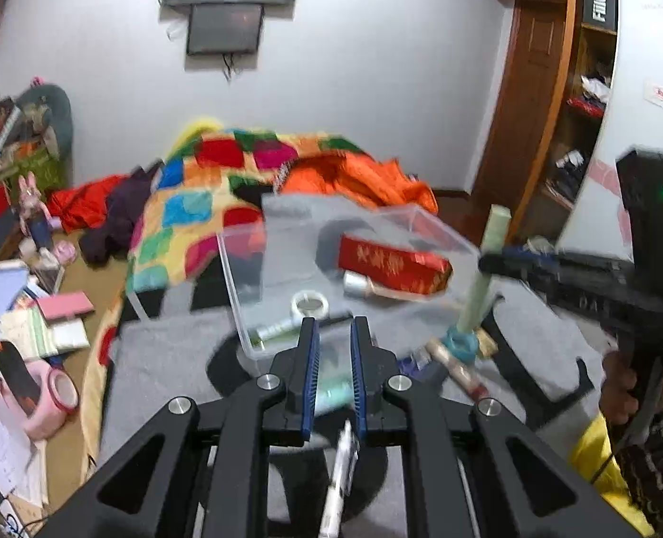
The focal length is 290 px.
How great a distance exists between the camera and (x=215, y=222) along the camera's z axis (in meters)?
0.60

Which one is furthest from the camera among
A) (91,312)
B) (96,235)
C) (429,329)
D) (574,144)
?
(574,144)

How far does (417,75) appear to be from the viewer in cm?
163.9

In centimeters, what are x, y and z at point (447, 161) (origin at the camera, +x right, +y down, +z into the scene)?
(99.0, -90.9, 222.2)

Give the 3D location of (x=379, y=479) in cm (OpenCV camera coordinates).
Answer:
(3.3, 15.3, 16.9)

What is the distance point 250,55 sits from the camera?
127.1cm

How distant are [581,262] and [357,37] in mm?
1851

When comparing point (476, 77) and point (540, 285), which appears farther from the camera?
point (476, 77)

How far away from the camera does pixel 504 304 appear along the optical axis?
0.34 meters

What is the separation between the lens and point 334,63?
4.768 ft

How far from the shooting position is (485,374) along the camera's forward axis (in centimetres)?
25.4

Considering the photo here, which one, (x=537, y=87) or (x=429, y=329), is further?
(x=537, y=87)

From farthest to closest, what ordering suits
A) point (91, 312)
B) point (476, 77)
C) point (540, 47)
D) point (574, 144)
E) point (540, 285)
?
1. point (476, 77)
2. point (540, 47)
3. point (574, 144)
4. point (91, 312)
5. point (540, 285)

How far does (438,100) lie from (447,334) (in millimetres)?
2144

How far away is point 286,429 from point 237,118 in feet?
5.89

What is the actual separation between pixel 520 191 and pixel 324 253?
2163 millimetres

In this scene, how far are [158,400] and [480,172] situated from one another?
8.807ft

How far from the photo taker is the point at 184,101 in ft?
4.29

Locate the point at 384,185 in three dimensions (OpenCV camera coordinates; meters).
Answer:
(0.113, -0.177, 0.599)

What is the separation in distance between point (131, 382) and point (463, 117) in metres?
2.55

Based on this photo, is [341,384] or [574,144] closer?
[341,384]

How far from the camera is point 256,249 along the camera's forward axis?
0.31m

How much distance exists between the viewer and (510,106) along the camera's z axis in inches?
68.44
